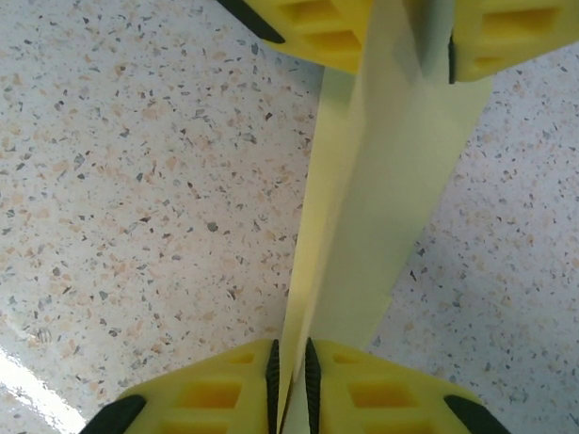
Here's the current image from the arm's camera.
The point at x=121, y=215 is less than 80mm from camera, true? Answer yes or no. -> no
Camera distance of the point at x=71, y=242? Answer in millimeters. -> Estimated at 121mm.
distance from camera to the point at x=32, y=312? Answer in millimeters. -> The point at x=32, y=312 sits about 114mm away.
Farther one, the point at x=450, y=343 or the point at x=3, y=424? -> The point at x=450, y=343 is further.
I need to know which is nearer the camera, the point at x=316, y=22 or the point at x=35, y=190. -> The point at x=316, y=22 is nearer.
